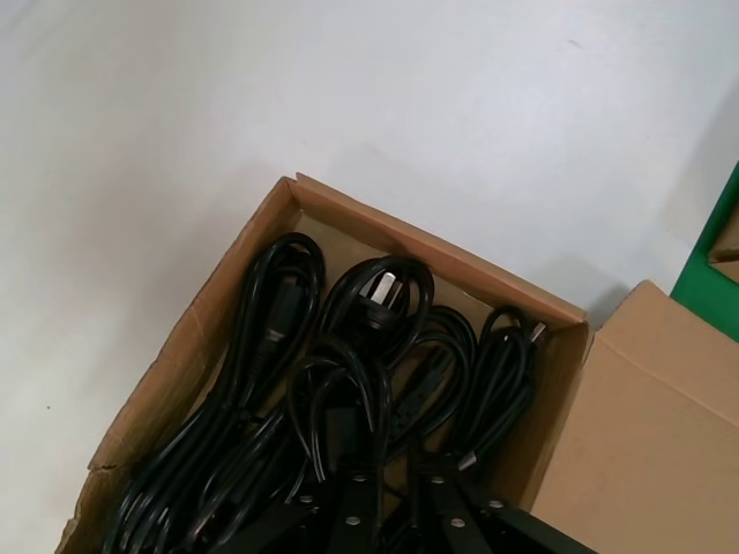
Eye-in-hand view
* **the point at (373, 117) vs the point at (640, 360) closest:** The point at (640, 360)
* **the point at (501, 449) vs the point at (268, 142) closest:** The point at (501, 449)
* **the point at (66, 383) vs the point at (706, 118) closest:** The point at (66, 383)
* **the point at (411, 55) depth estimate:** 31.8 cm
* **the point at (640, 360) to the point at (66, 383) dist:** 33.3 cm
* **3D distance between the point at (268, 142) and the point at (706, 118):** 31.1 cm
